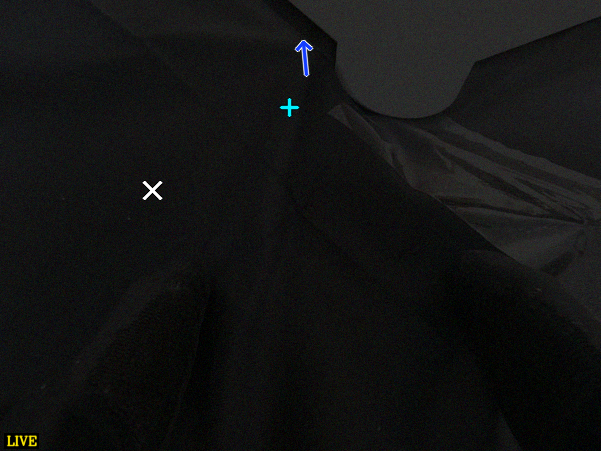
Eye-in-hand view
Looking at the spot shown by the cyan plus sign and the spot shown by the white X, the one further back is the spot shown by the cyan plus sign.
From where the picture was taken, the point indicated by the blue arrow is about 154 mm away.
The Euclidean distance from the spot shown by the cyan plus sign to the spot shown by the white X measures 57 mm.
